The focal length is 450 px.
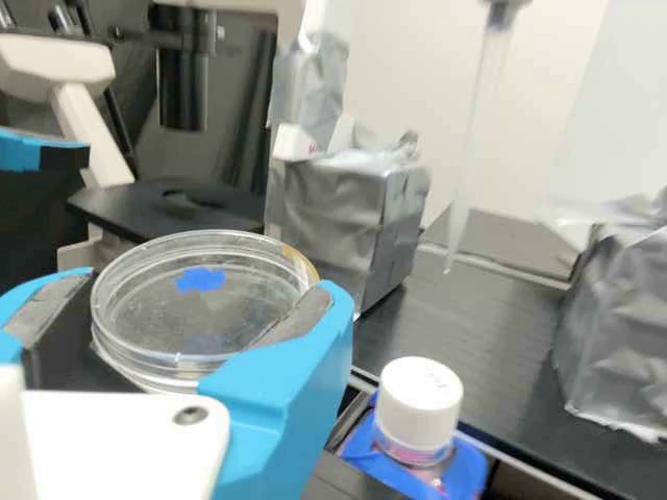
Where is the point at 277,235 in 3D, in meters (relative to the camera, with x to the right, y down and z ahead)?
(-0.052, -0.012, 0.395)

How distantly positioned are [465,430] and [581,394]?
0.08 meters

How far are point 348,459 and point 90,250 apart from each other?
16.05 inches

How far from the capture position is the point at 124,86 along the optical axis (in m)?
1.04

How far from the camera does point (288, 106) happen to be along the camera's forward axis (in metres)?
0.33

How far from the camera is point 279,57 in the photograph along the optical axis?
1.106ft

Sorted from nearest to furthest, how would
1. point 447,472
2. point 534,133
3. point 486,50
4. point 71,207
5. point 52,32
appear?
point 447,472
point 486,50
point 71,207
point 52,32
point 534,133

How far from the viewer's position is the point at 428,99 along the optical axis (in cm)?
104.6

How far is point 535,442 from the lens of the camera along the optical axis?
0.26m

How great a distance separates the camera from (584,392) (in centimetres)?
28.4

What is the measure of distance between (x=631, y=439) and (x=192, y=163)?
1147mm

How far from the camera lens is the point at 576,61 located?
880 millimetres

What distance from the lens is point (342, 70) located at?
349mm

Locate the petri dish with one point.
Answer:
[197, 244]

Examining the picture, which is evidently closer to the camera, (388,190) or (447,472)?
(447,472)

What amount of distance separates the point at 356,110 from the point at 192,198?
762 millimetres

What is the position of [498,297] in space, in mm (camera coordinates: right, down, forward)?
(152, 45, 429)

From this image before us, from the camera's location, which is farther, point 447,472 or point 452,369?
point 452,369
